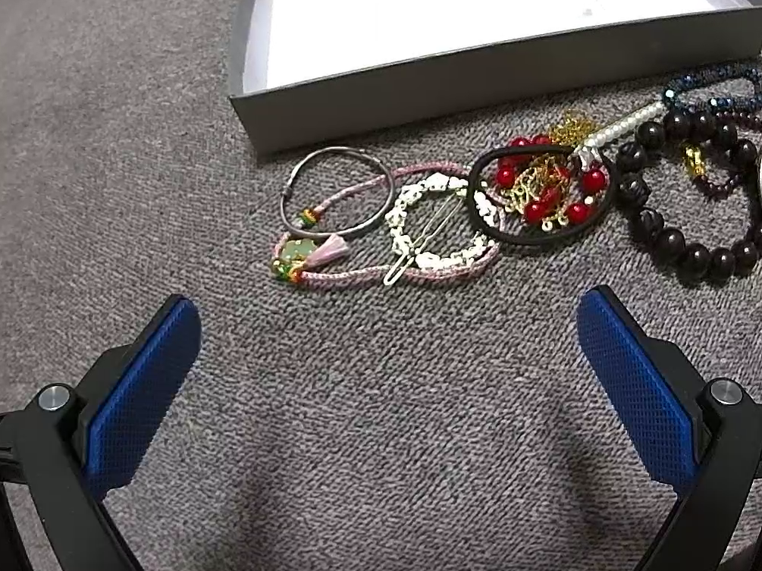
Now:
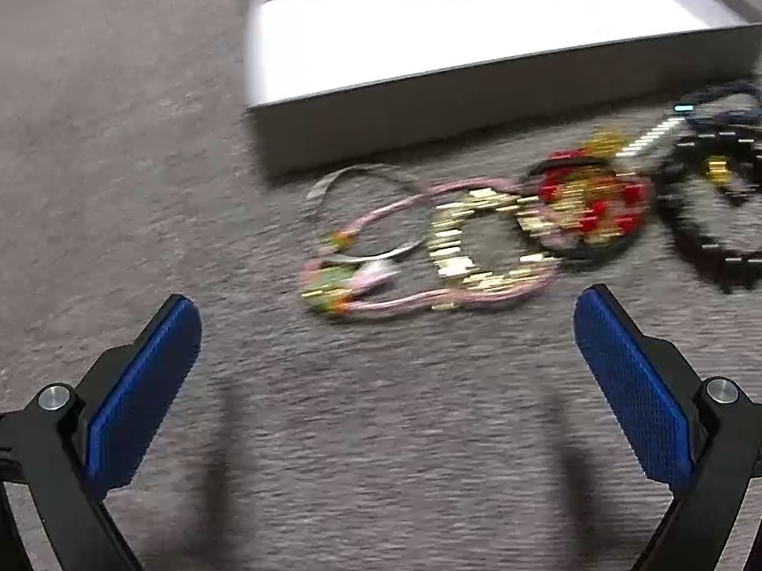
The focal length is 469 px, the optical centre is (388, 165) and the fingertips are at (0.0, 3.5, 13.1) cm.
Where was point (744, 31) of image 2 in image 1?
[746, 14]
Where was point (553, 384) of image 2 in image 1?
[489, 361]
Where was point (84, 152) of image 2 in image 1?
[105, 132]
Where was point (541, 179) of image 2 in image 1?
[495, 165]
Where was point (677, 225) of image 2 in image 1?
[638, 215]
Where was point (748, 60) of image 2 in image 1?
[754, 43]
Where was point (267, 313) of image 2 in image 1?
[239, 279]
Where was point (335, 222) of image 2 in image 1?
[306, 199]
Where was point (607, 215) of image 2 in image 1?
[559, 202]
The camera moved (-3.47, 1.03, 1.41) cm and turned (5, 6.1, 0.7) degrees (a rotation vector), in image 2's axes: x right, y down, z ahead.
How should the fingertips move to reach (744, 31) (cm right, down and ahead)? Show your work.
Match in image 1: (746, 14)
Lens distortion: too large to triangulate
Estimated depth: about 19.7 cm
Right of the camera: about 19.9 cm
Down from the camera: about -7.5 cm
From the fingertips = (right, down, depth) - fingertips = (19.9, -7.5, 19.7) - (0.0, 3.5, 13.1) = (19.9, -11.0, 6.6) cm
Would the fingertips close on that exact spot? no
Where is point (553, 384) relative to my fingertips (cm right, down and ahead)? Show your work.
Match in image 1: (489, 361)
Lens distortion: too large to triangulate
Estimated depth: about 13.8 cm
Right of the camera: about 5.5 cm
Down from the camera: about 7.4 cm
From the fingertips = (right, down, depth) - fingertips = (5.5, 7.4, 13.8) - (0.0, 3.5, 13.1) = (5.5, 3.9, 0.7) cm
Would the fingertips close on that exact spot? no
